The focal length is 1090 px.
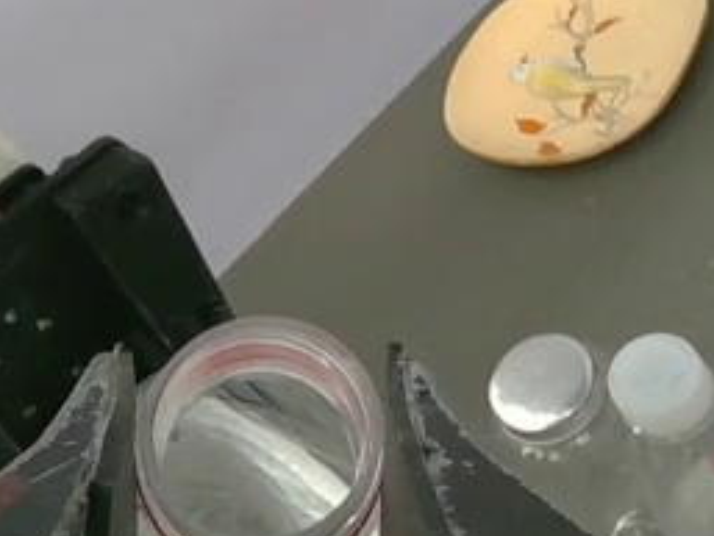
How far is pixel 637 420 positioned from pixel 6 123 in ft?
1.937

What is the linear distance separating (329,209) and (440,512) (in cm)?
79.1

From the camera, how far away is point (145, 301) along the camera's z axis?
0.794 ft

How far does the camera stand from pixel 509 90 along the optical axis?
0.831 metres

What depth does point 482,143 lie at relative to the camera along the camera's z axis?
2.630ft

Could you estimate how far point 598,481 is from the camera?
0.579m

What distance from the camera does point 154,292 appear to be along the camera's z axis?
0.243 m

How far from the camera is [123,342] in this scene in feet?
0.840

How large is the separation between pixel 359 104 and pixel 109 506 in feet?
2.894

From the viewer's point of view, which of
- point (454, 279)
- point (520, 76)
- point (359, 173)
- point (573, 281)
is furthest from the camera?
point (359, 173)

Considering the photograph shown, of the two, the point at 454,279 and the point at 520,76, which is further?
the point at 520,76

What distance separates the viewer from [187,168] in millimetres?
905

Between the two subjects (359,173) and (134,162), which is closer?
(134,162)

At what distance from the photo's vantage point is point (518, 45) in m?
0.850

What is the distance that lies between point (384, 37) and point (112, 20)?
0.245 metres

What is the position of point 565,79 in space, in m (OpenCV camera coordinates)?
(0.153, -0.140, 0.807)

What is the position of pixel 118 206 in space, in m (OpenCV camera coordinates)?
(-0.052, -0.013, 0.236)
